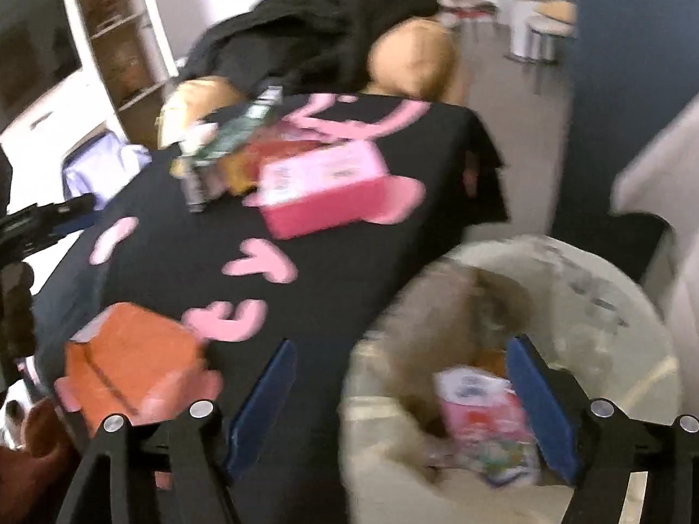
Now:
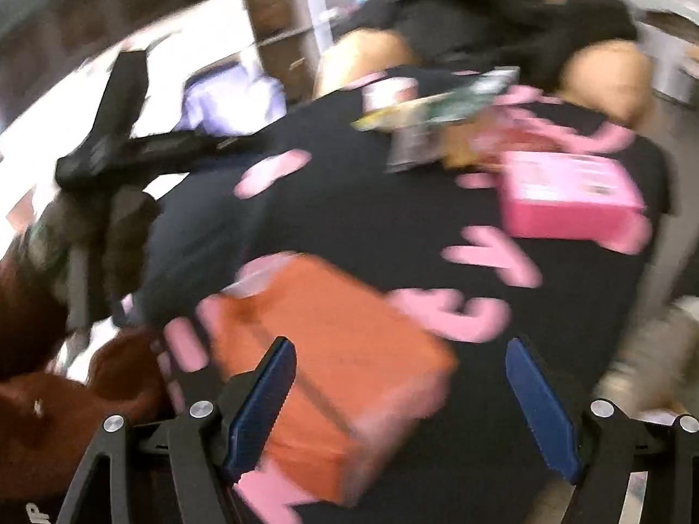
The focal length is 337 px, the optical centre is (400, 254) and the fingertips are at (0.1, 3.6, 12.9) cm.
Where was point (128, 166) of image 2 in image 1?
[1, 247]
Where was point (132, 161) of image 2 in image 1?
[1, 241]
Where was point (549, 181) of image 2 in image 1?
[290, 182]
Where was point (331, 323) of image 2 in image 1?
[133, 348]
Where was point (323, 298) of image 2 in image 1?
[130, 331]
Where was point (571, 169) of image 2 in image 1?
[318, 163]
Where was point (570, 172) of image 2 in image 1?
[315, 166]
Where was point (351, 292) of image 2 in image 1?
[150, 322]
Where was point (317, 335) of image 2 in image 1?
[126, 359]
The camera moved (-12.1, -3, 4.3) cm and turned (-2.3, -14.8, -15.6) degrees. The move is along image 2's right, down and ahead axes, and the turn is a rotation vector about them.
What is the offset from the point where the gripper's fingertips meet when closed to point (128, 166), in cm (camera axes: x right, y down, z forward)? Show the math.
Match in image 1: (1, 247)
Lens distortion: too large to triangulate
Depth by eye ~ 16.2 cm
Right of the camera ~ -17.9 cm
Down from the camera ~ -5.8 cm
From the fingertips = (right, down, depth) - fingertips = (-17.9, -5.8, 16.2) - (0.1, 3.6, 12.9) = (-18.0, -9.4, 3.3) cm
Is that point where the fingertips would close? no
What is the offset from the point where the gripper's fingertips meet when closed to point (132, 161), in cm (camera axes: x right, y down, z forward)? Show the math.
Match in image 1: (1, 241)
Lens distortion: too large to triangulate
Depth by eye ~ 16.0 cm
Right of the camera ~ -17.4 cm
Down from the camera ~ -6.1 cm
From the fingertips = (right, down, depth) - fingertips = (-17.4, -6.1, 16.0) - (0.1, 3.6, 12.9) = (-17.5, -9.7, 3.1) cm
Is that point where the fingertips would close? no
